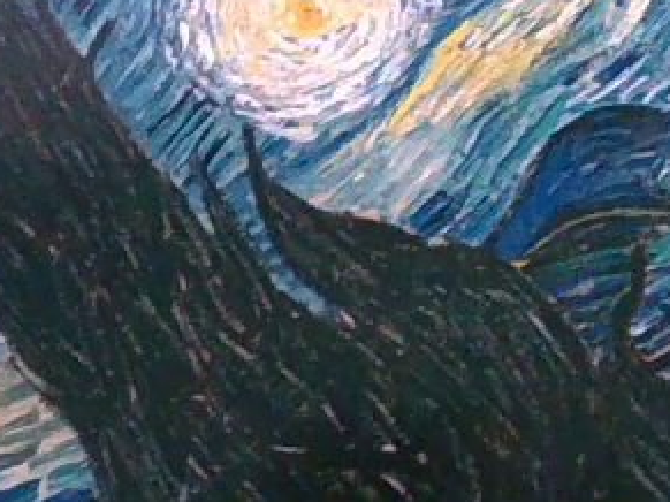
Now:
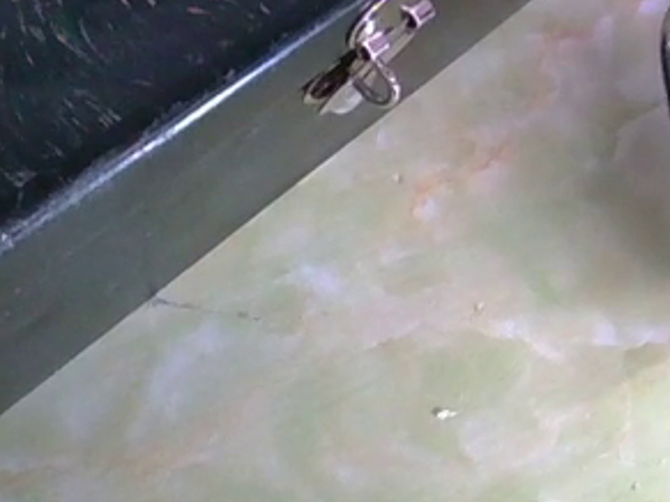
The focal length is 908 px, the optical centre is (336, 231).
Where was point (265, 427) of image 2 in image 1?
out of view
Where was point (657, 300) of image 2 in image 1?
out of view
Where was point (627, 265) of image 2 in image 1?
out of view
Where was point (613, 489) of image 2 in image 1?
out of view
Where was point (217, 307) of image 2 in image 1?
out of view
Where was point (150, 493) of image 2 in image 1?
out of view
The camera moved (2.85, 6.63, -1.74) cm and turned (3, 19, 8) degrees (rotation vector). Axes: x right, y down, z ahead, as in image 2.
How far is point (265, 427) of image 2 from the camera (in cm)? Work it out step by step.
In image 1: out of view, so can't triangulate
Depth ~ 18.6 cm
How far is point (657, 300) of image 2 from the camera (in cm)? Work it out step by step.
In image 1: out of view, so can't triangulate
Depth ~ 22.0 cm
